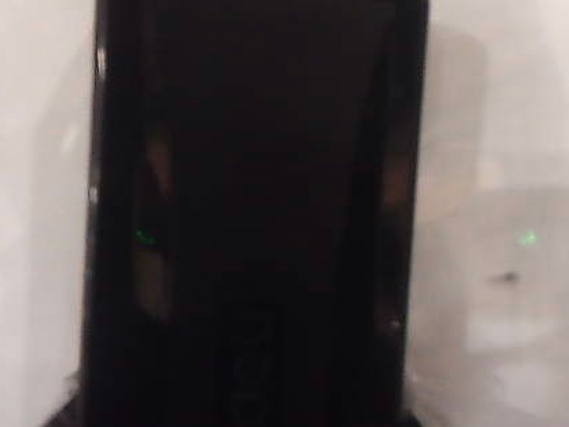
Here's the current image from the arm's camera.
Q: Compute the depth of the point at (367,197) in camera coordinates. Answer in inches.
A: 3.9
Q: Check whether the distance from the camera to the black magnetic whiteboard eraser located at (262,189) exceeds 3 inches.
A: yes
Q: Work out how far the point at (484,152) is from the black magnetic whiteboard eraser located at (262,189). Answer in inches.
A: 1.8
